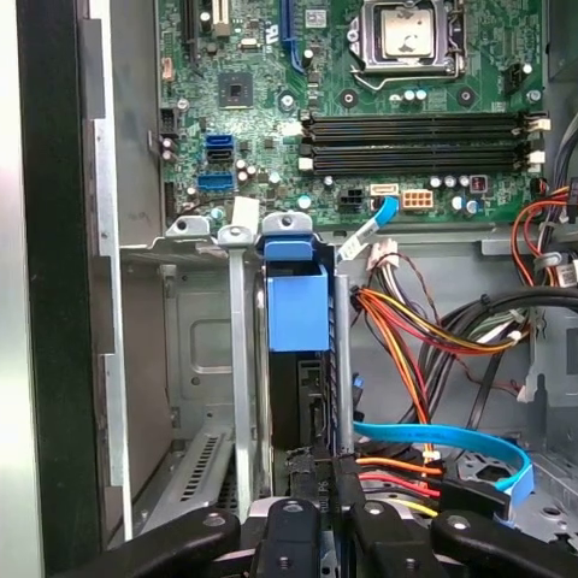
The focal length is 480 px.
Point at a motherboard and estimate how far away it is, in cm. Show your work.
Position in the image: (320, 108)
Opposite edges: (160, 114), (541, 114)
Size in pixels = 541 − 160 = 381 px
Real size ≈ 24.0 cm
Depth = focal length × real size ÷ size in pixels = 480 × 24.0 ÷ 381 = 30.2 cm
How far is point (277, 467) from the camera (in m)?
0.175
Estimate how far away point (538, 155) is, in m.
0.288
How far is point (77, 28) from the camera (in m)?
0.150
